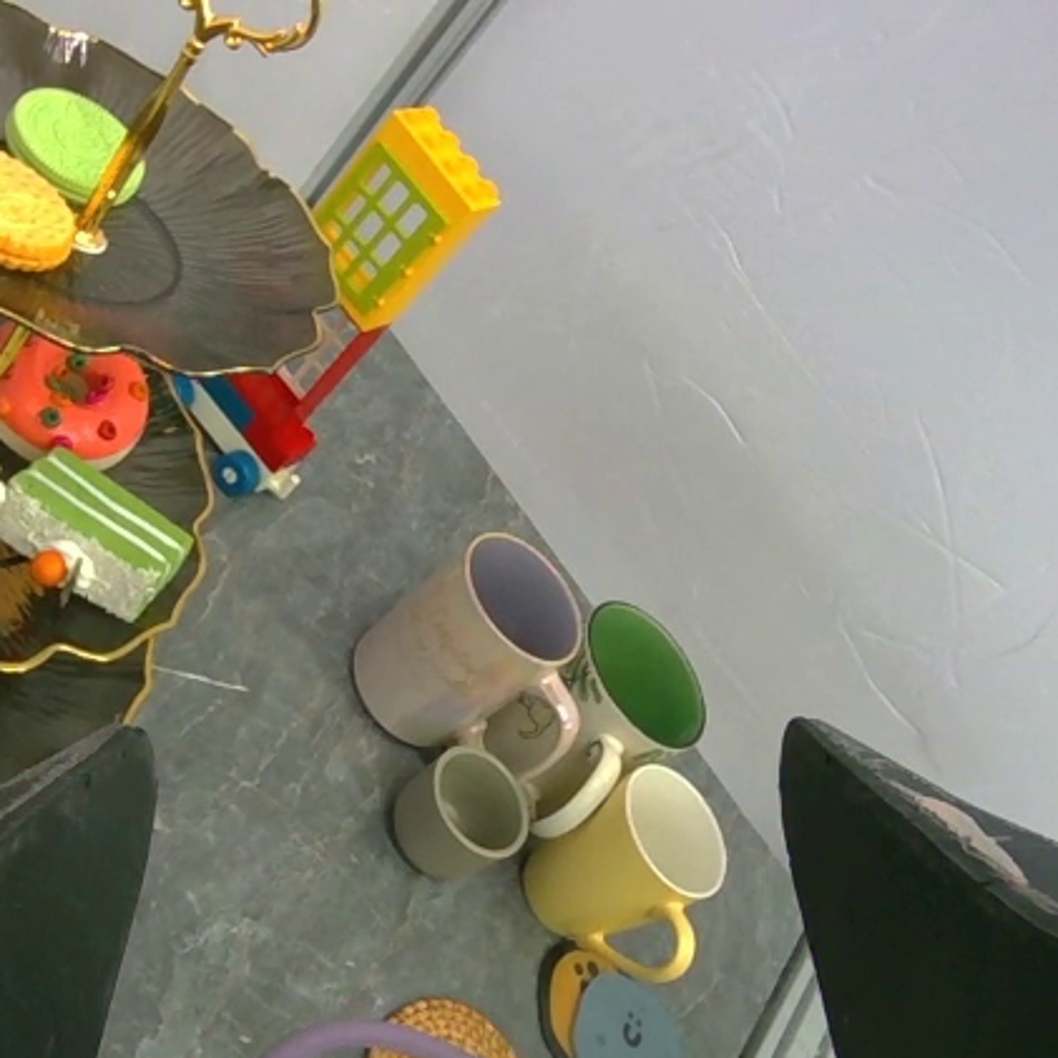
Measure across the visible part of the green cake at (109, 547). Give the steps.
Actual size ≈ 6.8 cm
Edges: (11, 478), (165, 587)
Size in the image = √((165 - 11)² + (587 - 478)²) = 189 px
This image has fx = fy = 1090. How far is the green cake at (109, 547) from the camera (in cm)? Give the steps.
Distance from the camera = focal length · actual size / size in the image = 1090 · 6.8 / 189 = 39.2 cm
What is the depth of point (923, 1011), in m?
0.10
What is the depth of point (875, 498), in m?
0.78
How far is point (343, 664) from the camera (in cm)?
66.2
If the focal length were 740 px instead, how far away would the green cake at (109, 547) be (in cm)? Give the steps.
Distance from the camera = focal length · actual size / size in the image = 740 · 6.8 / 189 = 26.6 cm
